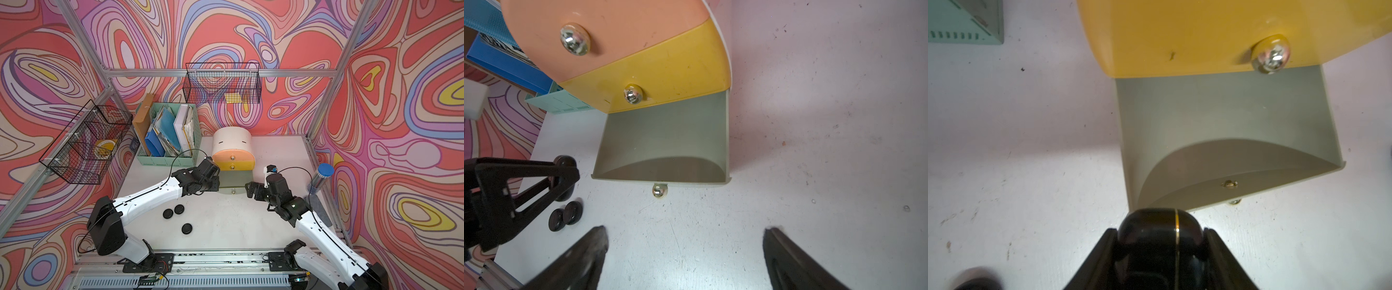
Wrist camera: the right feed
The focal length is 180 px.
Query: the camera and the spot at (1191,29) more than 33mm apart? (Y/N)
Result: Y
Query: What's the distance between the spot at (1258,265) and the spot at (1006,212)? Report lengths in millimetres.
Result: ~329mm
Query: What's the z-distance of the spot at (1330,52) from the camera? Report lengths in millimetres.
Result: ~120mm
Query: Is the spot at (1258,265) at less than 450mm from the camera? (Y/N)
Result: Y
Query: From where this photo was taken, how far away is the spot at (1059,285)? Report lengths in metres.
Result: ~0.204m
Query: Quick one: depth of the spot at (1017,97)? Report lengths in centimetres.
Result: ~20.5cm
